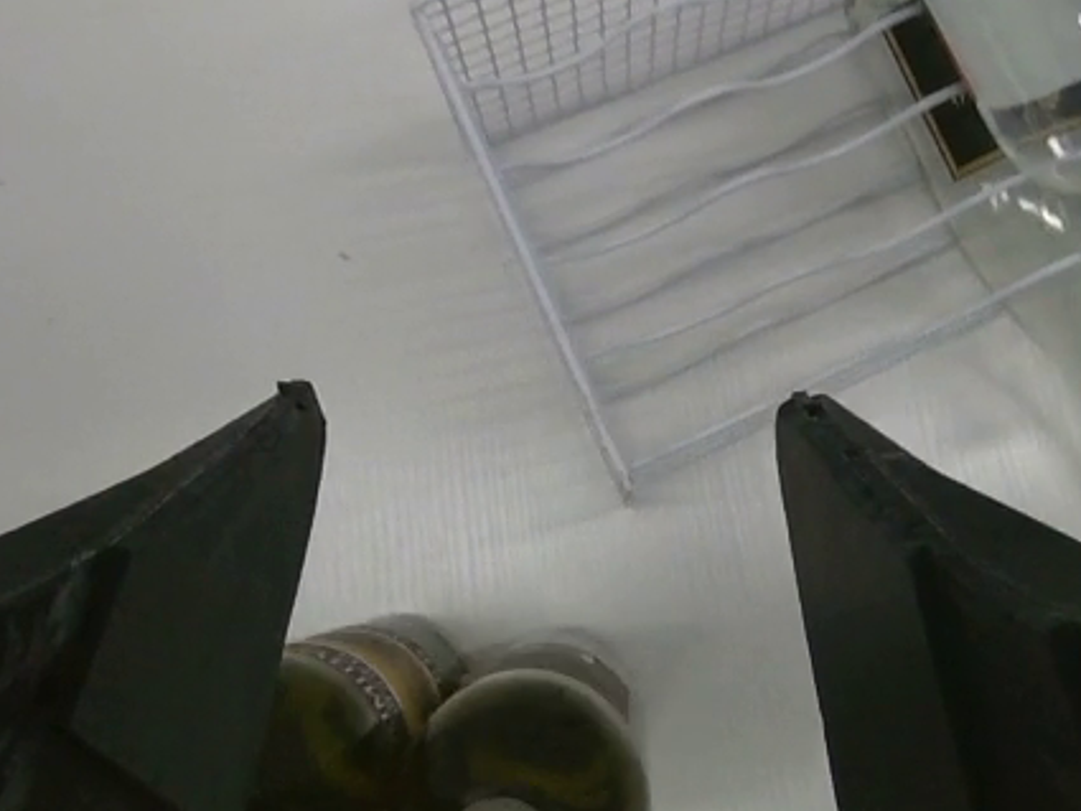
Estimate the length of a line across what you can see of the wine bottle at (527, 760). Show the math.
Actual size ~ 6.2 cm
Edge pixels: (418, 760), (639, 760)
Size in pixels = 639 - 418 = 221 px
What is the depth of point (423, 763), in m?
0.27
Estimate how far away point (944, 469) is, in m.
0.47
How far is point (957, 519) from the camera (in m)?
0.09
